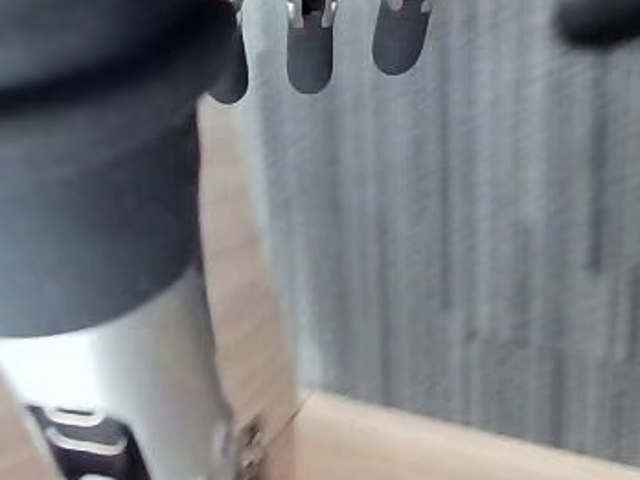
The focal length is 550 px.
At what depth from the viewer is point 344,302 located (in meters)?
0.695

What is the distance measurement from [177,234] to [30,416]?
0.031 meters

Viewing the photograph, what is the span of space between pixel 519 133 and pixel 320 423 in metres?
0.412

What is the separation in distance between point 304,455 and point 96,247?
2.279ft

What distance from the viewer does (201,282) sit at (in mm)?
71

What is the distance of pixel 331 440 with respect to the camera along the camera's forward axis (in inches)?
27.38

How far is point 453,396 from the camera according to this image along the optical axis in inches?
26.40

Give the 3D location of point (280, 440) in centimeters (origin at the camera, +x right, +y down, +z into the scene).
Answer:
(-5.1, 24.9, 70.2)

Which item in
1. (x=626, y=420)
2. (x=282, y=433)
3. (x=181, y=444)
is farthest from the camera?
(x=282, y=433)

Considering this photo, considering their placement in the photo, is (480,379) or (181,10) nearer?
(181,10)

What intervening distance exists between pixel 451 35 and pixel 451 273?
0.826ft

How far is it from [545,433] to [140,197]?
67.4cm

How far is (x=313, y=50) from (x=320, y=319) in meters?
0.557

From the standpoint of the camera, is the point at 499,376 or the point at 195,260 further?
the point at 499,376

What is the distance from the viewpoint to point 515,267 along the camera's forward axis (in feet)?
2.026

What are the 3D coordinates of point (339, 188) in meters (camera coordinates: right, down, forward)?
(0.021, -0.062, 0.666)

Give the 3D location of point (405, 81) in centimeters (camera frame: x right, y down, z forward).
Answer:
(9.1, -17.2, 61.5)

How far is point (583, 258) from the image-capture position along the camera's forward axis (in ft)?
1.947

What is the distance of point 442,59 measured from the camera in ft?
1.958

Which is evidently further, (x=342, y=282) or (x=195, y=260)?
(x=342, y=282)

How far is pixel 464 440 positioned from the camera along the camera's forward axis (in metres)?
0.670

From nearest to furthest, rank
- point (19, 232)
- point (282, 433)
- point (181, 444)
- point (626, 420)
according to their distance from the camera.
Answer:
point (19, 232)
point (181, 444)
point (626, 420)
point (282, 433)

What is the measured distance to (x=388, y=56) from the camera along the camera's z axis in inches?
7.19
